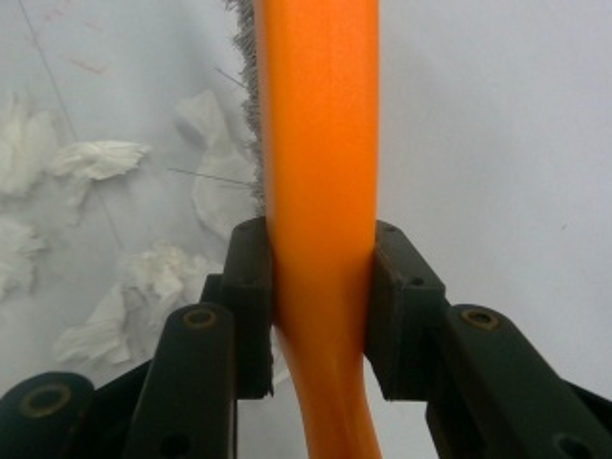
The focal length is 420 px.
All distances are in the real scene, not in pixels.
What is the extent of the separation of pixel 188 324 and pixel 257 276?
0.054ft

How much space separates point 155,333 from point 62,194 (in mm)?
82

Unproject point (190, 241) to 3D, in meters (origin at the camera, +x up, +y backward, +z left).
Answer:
(-0.006, -0.194, 0.055)

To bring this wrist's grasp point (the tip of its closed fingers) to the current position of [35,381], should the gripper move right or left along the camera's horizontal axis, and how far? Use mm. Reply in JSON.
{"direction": "left", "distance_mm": 40}

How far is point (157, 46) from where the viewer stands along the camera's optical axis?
0.214 metres

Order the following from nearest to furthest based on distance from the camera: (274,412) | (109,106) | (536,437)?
1. (536,437)
2. (274,412)
3. (109,106)

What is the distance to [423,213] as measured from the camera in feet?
0.678

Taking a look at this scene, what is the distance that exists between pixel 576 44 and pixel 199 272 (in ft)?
0.762

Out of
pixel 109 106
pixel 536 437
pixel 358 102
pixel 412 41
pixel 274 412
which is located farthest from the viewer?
pixel 412 41

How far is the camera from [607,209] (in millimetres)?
215

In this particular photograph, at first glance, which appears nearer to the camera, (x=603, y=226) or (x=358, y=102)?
(x=358, y=102)

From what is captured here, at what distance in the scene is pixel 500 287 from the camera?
0.202 metres

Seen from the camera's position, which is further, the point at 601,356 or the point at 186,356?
the point at 601,356

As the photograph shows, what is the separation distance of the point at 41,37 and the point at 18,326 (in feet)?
0.492

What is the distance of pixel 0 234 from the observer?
0.183 meters

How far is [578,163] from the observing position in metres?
0.219

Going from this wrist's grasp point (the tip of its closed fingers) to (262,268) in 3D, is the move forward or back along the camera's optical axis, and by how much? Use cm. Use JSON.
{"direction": "back", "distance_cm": 3.0}

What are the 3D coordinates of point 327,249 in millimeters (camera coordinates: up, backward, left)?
(-4, -87, -4)

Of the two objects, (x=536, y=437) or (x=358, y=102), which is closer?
(x=536, y=437)

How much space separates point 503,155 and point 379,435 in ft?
0.485

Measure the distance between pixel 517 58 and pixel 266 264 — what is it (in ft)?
0.697

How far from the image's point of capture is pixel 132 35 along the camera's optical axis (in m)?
0.214

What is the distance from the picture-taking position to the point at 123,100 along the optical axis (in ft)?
0.676

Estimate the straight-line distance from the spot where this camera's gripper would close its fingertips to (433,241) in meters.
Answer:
0.109

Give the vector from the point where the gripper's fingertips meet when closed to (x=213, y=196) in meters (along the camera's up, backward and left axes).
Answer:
(0.025, -0.087, 0.046)

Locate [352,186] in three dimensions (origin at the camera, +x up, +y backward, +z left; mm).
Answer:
(9, -85, -9)

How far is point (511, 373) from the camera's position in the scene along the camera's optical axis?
6.1 cm
